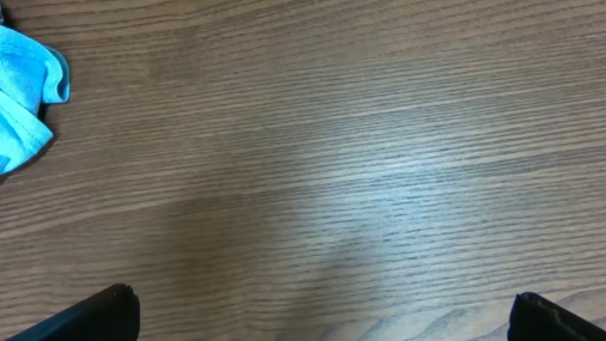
How far is the spot at pixel (217, 336) from me, looking through this camera? 0.247 metres.
Need depth of the spot at pixel (320, 230) from the camera. 0.252 metres.
Find the distance between the spot at pixel (394, 144) and the camera. 0.257 metres.
